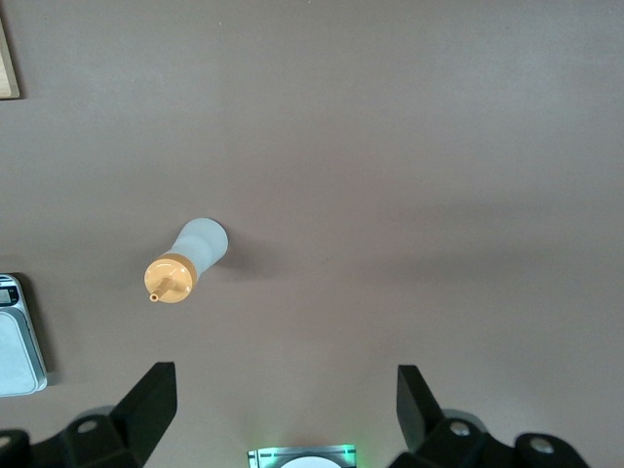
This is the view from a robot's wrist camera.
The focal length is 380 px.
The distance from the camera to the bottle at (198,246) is 0.47 meters.
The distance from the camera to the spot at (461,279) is 0.59 meters.
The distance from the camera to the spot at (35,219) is 0.55 meters.
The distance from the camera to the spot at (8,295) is 0.56 meters.
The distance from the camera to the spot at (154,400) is 0.13 meters.
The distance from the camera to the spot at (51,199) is 0.55 meters.
